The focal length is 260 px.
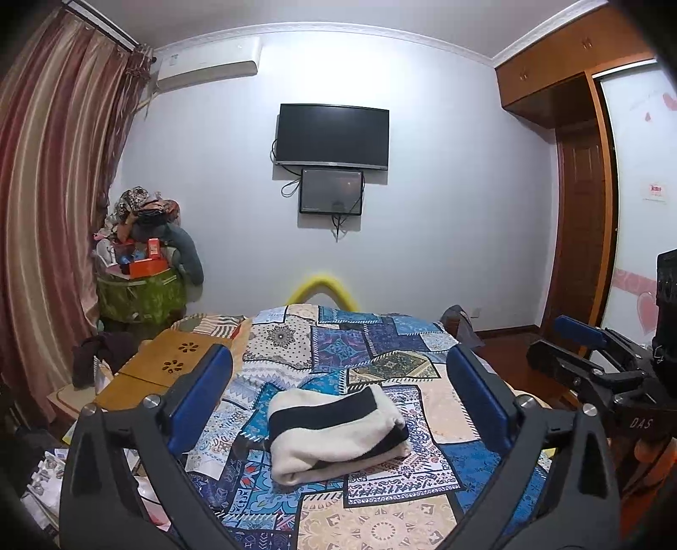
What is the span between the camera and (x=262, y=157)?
1.570 metres

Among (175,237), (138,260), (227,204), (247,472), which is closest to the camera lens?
(247,472)

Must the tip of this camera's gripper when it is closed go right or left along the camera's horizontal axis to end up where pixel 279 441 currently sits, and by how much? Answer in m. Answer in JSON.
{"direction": "left", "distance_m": 0.094}

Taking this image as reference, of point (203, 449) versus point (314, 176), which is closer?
point (203, 449)

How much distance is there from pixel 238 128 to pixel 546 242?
2.793m

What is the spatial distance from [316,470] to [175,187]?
191.6cm

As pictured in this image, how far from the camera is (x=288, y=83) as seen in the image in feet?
4.778

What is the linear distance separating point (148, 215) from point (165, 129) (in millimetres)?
749

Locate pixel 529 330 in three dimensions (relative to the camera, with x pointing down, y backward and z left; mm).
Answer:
(580, -2068, -1914)

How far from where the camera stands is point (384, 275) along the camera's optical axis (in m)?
1.818

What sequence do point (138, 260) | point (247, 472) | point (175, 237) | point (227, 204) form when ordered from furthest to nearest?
point (227, 204) → point (175, 237) → point (138, 260) → point (247, 472)

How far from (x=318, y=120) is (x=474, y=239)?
56.58 inches

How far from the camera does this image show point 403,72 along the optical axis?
1.487 metres

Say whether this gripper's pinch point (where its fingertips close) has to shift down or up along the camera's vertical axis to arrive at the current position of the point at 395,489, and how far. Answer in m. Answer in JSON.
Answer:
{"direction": "down", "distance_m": 0.276}

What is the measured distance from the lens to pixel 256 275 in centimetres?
172.6

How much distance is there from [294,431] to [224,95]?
2.040 metres

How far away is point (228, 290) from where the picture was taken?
68.05 inches

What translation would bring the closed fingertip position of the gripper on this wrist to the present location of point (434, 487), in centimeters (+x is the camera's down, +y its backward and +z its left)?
(27.8, -13.3, -13.9)

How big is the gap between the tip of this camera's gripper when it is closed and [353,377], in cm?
55.1

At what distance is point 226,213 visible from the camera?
1623 mm

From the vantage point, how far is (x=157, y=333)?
4.258ft

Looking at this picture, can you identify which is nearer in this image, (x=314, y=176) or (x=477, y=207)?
(x=314, y=176)

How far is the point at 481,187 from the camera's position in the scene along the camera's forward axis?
1.737m

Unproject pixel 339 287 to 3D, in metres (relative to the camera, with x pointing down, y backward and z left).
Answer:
(0.101, -1.778, 0.001)

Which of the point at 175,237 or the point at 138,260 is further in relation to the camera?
the point at 175,237

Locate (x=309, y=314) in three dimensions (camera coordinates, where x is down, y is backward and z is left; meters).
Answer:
(0.165, -1.035, 0.121)

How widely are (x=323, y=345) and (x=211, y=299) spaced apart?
1231 millimetres
